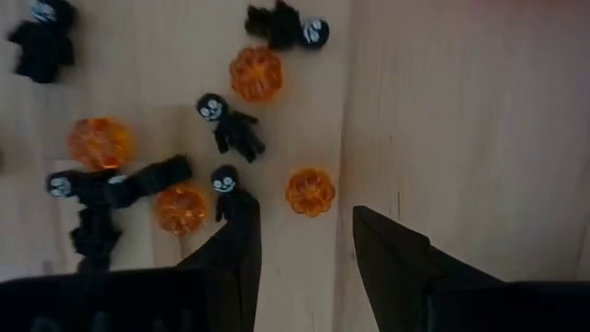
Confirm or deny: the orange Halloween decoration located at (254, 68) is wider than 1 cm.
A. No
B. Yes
B. Yes
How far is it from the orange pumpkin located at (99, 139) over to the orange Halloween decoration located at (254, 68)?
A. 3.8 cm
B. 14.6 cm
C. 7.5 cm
C. 7.5 cm
